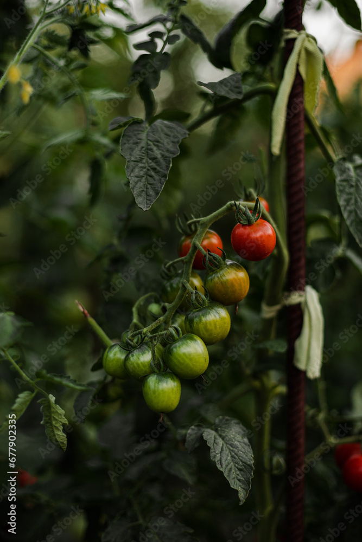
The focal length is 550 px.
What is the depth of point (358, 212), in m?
0.418
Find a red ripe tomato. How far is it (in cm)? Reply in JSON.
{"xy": [205, 245], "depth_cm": 40.8}
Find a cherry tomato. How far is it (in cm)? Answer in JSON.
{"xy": [187, 356], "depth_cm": 35.4}
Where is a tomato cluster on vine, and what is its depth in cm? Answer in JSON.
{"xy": [190, 311], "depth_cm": 37.5}
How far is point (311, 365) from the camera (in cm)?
46.3
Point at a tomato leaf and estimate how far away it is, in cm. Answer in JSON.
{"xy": [150, 156], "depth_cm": 38.5}
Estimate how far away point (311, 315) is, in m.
0.467
